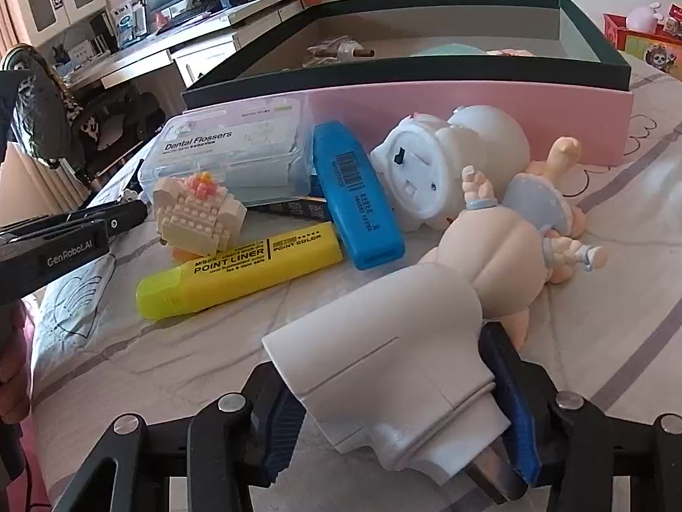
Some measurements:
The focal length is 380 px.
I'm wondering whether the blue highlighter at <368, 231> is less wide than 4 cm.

yes

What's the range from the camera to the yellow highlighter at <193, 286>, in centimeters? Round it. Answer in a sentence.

The yellow highlighter at <193, 286> lies at roughly 14 cm from the camera.

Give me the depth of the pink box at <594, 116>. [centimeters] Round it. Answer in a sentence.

The distance from the camera to the pink box at <594, 116> is 17 cm.

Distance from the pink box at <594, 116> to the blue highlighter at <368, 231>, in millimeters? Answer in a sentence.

In the real scene, the blue highlighter at <368, 231> and the pink box at <594, 116> are separated by 129 mm, point to point.

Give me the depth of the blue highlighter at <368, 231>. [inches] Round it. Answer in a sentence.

Looking through the camera, the blue highlighter at <368, 231> is about 6 in away.

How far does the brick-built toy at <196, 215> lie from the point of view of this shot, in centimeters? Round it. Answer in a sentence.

Along the camera's viewing axis, the brick-built toy at <196, 215> is 14 cm out.

